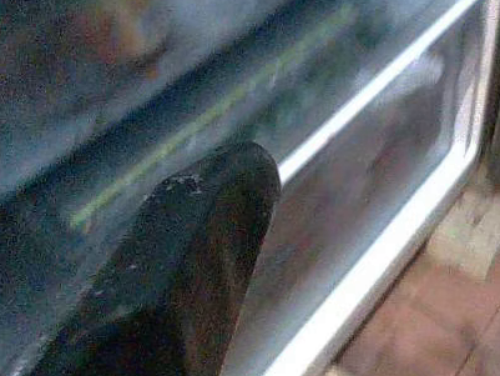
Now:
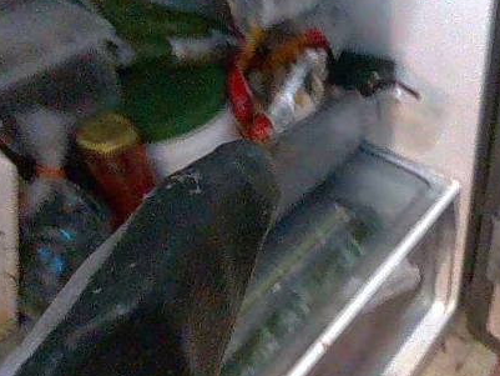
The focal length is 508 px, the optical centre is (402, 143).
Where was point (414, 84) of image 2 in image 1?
out of view
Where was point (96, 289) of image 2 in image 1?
on the gripper
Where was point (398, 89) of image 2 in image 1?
out of view
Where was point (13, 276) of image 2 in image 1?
out of view
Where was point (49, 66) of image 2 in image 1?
out of view
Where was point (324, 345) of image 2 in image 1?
[329, 135]
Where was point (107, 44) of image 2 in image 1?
out of view
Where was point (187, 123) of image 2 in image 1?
out of view
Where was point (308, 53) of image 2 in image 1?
out of view
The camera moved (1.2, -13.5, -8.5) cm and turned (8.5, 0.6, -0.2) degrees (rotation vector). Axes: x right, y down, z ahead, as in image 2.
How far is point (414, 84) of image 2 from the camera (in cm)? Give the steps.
Same point in image 1: out of view, so can't triangulate
Depth by eye ≈ 54.4 cm
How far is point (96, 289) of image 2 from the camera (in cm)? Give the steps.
Same point in image 1: it moves with the camera, so can't triangulate
Depth by eye ≈ 5.8 cm
